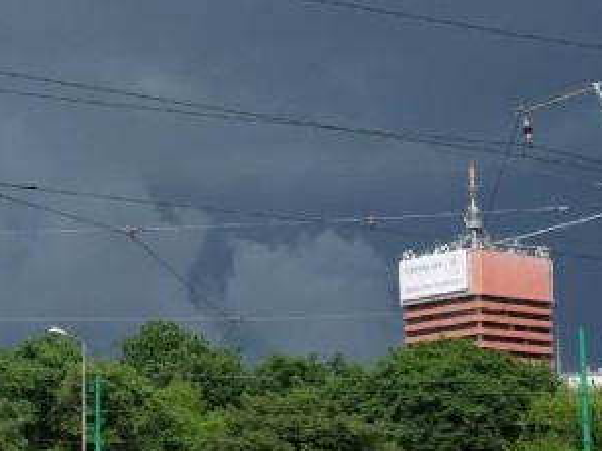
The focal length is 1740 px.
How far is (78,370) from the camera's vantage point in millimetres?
72656

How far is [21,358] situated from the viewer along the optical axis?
241 ft

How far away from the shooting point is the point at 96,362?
75.2 meters

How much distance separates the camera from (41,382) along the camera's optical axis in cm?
7178

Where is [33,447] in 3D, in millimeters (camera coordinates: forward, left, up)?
(71954, 11156, -9347)

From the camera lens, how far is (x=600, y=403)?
250ft

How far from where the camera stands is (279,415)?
79.0 metres

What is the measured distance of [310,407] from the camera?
7992cm

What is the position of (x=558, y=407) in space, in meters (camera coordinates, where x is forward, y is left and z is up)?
(78.65, -11.25, -8.05)

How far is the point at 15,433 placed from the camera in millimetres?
70322

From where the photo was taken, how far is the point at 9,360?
72601 mm

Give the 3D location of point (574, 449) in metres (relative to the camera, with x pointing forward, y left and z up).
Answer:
(74.94, -11.39, -9.46)
